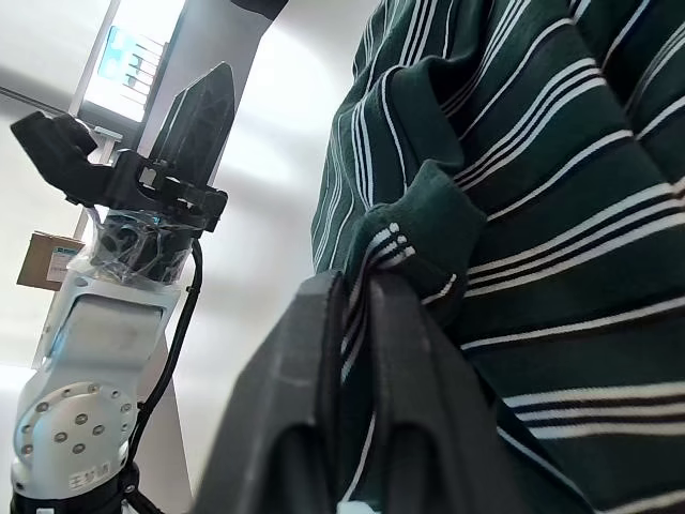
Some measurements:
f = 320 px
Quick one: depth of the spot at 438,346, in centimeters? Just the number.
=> 6.4
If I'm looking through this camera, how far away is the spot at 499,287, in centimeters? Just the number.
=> 9.7
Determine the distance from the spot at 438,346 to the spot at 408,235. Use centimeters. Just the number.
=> 3.4
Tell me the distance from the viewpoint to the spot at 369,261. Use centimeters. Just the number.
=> 9.0
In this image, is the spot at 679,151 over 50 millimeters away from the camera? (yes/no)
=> yes
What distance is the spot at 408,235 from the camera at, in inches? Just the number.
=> 3.4
